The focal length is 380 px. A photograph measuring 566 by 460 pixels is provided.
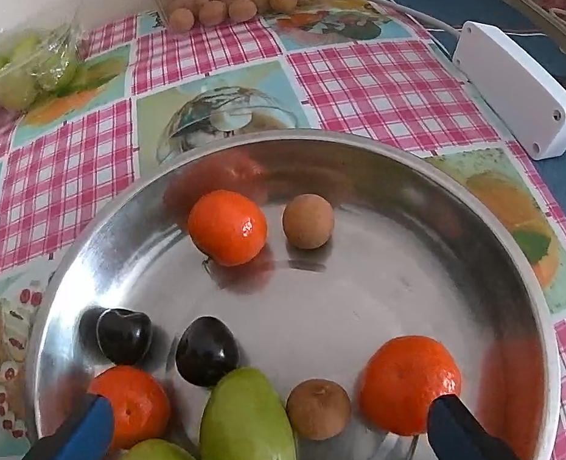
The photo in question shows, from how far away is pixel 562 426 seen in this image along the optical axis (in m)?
0.128

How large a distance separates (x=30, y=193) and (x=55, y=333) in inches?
5.52

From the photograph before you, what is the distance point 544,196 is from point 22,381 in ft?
1.113

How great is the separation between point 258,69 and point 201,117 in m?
0.063

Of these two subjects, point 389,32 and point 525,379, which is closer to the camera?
point 525,379

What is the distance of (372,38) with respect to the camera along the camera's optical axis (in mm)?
286

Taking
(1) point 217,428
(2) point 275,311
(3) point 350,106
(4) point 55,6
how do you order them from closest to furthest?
(1) point 217,428 → (2) point 275,311 → (3) point 350,106 → (4) point 55,6

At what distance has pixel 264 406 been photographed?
0.124m

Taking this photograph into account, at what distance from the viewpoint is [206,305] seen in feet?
0.582

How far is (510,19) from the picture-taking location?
1.105 feet

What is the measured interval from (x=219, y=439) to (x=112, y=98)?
26.7cm

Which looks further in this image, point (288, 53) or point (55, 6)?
point (55, 6)

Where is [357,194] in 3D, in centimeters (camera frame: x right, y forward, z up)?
(3.8, 19.1, 1.9)

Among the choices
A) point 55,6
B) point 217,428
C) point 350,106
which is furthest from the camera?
point 55,6

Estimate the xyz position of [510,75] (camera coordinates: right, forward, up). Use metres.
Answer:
(0.160, 0.214, 0.117)

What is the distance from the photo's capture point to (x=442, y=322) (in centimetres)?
16.2

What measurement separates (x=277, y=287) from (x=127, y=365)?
0.263ft

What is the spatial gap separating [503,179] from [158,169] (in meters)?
0.204

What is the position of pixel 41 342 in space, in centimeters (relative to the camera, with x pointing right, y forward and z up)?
(-11.1, 13.9, -4.8)

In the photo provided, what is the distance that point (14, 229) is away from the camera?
21.8cm

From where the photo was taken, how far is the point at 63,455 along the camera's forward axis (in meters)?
0.064

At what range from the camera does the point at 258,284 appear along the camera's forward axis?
18.1cm

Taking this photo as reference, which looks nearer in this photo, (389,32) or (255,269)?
(255,269)
